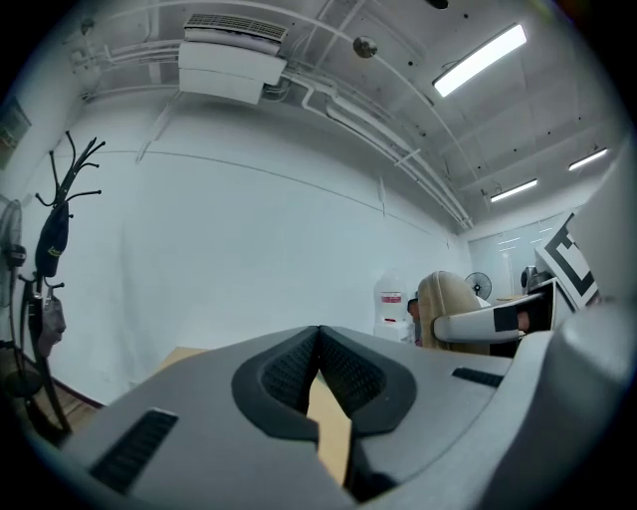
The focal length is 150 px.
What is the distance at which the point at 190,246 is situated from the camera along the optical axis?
0.888m

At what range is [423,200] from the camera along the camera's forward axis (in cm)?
300.1

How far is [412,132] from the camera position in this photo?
230.6 centimetres

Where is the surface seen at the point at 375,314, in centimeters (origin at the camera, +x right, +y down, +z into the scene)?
(62.5, 68.7, 156.1)

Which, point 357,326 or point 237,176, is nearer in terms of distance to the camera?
point 237,176

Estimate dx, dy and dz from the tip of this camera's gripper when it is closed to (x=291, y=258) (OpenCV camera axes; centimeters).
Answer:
(-24.7, -0.7, 112.8)

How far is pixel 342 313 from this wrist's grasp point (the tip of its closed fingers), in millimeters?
1369

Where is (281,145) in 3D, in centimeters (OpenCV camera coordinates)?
(-43.3, -120.2, 145.6)

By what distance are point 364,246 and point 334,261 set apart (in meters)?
0.470

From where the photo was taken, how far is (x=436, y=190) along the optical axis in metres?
2.344

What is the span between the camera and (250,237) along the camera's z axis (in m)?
1.115

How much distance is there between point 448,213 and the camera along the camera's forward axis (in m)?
3.961

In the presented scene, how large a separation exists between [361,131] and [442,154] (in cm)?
281.1

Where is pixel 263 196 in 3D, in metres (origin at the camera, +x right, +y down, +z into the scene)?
(-0.498, -0.497, 1.239)

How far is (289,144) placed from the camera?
1510mm

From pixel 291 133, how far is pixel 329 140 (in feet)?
1.980

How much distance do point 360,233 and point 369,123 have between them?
1313 mm

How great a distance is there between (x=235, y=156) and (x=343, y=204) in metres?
1.239

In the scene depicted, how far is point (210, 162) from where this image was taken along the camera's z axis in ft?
3.458

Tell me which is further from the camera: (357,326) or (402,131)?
(402,131)

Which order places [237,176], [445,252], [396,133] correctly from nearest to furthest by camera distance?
1. [237,176]
2. [396,133]
3. [445,252]

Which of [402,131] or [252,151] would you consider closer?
[252,151]

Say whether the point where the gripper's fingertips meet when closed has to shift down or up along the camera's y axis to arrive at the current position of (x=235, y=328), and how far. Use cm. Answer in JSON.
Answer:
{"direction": "down", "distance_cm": 47.5}

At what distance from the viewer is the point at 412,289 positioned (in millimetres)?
2012

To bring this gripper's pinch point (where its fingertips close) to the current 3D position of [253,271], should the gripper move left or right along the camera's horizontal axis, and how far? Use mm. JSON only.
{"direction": "left", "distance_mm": 505}

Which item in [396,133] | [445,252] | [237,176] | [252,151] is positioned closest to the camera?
[237,176]

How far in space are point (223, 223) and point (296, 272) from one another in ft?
2.286
